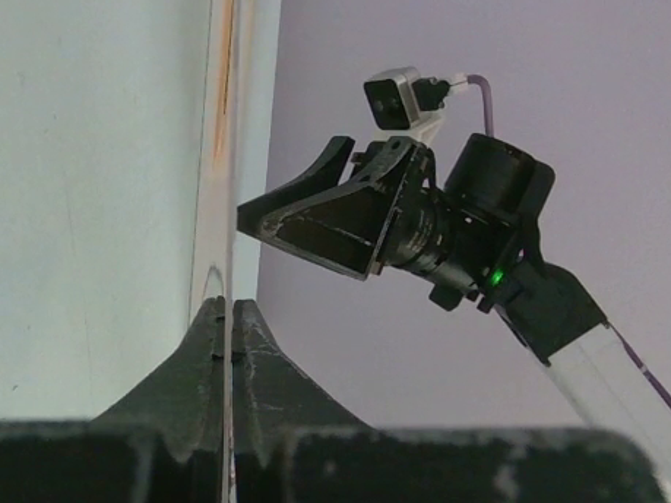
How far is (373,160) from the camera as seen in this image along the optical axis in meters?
0.445

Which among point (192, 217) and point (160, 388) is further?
point (192, 217)

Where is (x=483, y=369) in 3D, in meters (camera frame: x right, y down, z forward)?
(0.177, 0.144, 0.814)

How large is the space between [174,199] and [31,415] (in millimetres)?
161

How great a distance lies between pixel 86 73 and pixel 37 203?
52 millimetres

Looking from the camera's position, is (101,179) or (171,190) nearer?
(101,179)

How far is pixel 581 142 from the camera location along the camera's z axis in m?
0.694

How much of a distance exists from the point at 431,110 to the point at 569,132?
0.907 ft

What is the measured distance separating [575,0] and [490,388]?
0.452 meters

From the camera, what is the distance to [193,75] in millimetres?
339

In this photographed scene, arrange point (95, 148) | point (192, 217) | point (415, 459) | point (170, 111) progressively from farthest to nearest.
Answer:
point (192, 217)
point (170, 111)
point (95, 148)
point (415, 459)

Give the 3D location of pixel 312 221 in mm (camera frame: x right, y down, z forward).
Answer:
(-17, -20, 418)

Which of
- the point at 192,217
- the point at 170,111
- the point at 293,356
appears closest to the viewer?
the point at 170,111

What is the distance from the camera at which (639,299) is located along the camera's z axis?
0.760 m

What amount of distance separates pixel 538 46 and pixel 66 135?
22.38 inches

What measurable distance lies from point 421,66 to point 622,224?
0.277 m

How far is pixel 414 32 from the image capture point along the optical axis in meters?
0.657

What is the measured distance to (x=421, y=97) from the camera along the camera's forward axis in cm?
47.0

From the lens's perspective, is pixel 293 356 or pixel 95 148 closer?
pixel 95 148

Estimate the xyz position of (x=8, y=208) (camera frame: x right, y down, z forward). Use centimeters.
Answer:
(-9.2, -1.2, 16.6)

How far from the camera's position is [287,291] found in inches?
31.34

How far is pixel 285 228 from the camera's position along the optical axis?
412mm

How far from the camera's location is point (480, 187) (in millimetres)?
495
